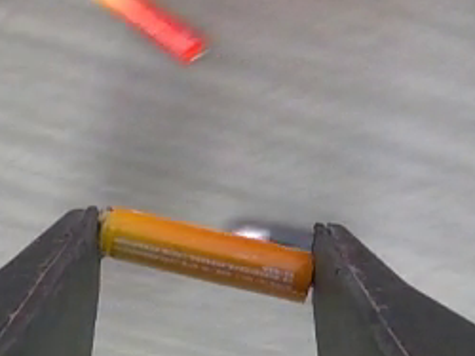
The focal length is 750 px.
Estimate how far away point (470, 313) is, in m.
0.268
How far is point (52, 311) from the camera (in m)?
0.101
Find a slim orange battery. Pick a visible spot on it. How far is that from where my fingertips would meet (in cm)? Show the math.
Where the fingertips would meet: at (205, 234), depth ~ 14.9 cm
Slim orange battery: at (219, 257), depth ~ 14.4 cm
Forward = object depth - fingertip depth = 14.4 - 14.9 = -0.5 cm
Right of the fingertips ~ 0.3 cm
Down from the fingertips ~ 0.4 cm
Distance = sqrt(forward**2 + right**2 + down**2) = sqrt((-0.5)**2 + 0.3**2 + 0.4**2) = 0.7 cm
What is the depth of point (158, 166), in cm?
26.6
